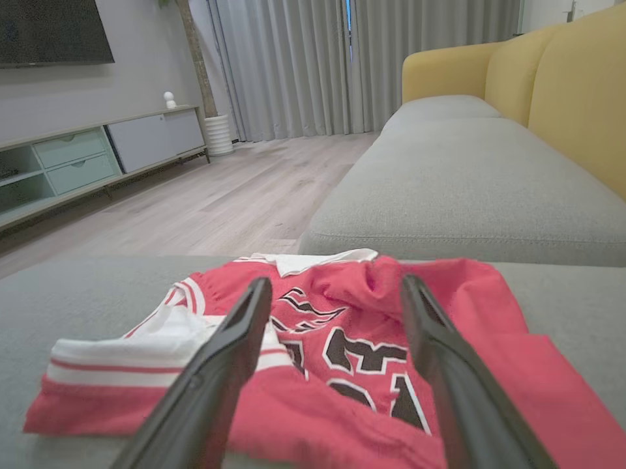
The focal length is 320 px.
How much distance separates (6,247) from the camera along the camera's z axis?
1.75 m

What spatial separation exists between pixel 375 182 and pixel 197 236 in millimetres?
1066

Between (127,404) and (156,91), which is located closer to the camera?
(127,404)

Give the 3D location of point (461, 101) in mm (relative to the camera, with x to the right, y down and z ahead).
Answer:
(886, -791, 1918)

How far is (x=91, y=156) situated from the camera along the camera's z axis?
2026mm

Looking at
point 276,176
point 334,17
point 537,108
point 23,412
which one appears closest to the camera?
point 23,412

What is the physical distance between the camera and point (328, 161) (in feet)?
8.22

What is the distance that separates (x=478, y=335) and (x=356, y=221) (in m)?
0.37

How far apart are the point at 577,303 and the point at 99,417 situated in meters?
0.36

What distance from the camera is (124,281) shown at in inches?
15.73

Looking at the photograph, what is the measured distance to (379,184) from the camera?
0.64 m

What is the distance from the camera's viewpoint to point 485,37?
9.447 ft

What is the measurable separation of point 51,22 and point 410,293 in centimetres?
283.2

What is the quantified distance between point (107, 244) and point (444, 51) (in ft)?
8.18

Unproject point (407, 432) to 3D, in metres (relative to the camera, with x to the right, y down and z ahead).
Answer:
(0.043, 0.091, 0.137)

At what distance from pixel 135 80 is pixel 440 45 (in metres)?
2.66

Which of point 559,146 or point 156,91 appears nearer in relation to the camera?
point 559,146

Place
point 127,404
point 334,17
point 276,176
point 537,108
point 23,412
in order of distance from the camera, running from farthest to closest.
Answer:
point 334,17, point 276,176, point 537,108, point 23,412, point 127,404

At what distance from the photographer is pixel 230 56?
3.67 meters

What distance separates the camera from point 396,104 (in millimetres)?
3336

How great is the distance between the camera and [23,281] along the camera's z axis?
1.501 feet

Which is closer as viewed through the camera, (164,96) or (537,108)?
(537,108)

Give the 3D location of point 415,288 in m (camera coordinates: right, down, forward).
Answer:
(0.031, 0.016, 0.095)
